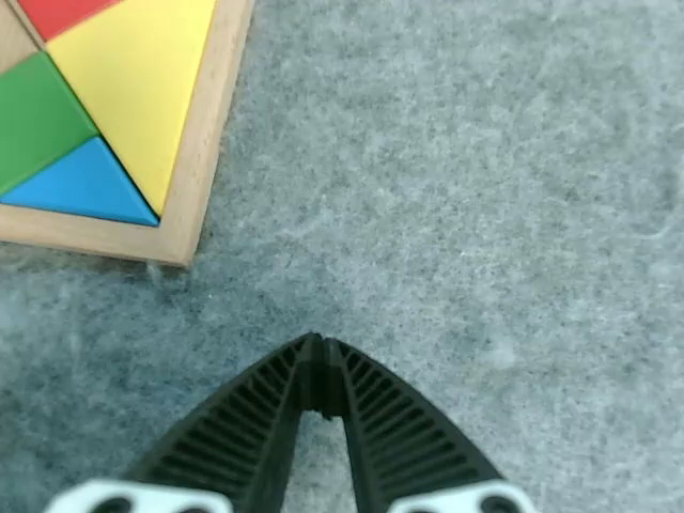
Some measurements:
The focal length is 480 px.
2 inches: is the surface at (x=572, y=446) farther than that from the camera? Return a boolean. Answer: True
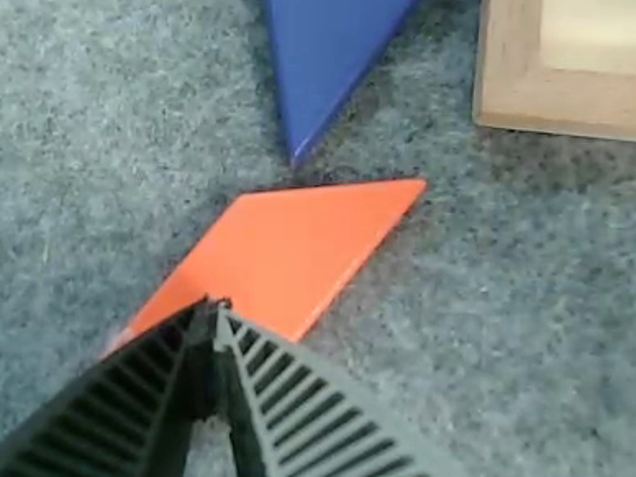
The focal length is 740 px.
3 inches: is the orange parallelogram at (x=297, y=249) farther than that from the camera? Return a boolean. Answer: True
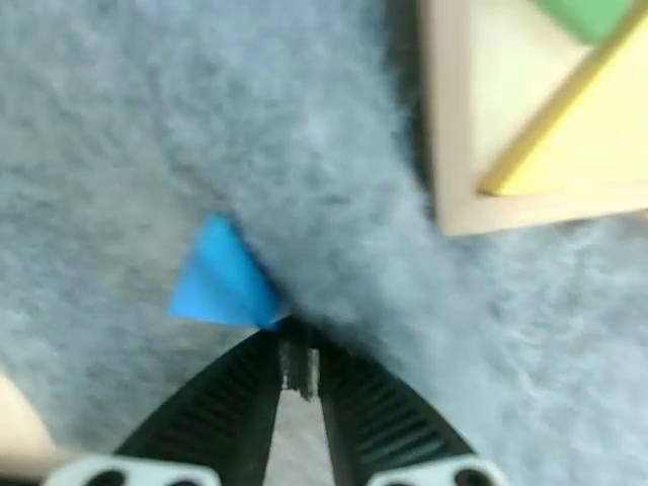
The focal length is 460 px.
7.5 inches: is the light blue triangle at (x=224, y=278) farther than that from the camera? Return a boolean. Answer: False
